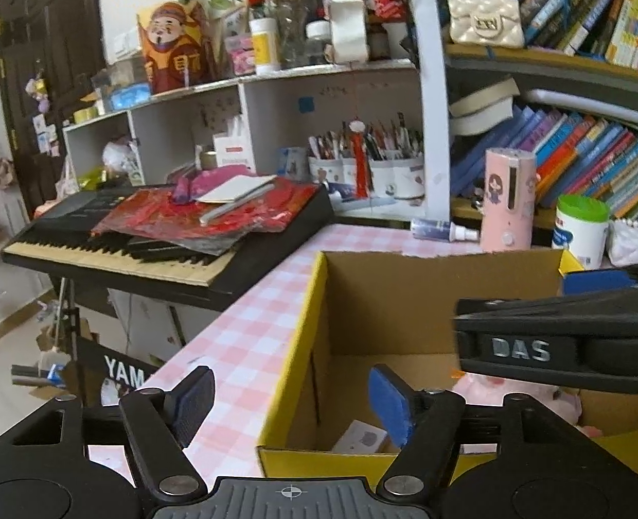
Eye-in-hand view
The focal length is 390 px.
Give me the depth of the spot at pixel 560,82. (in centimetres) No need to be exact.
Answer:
around 56 centimetres
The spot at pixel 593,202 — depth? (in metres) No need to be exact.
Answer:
around 0.49 metres
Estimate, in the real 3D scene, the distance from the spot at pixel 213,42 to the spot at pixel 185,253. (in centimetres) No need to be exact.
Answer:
around 59 centimetres
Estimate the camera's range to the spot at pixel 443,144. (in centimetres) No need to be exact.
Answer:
around 60 centimetres
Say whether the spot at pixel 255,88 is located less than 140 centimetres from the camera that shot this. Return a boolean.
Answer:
true
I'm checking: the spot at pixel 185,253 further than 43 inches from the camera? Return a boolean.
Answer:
false
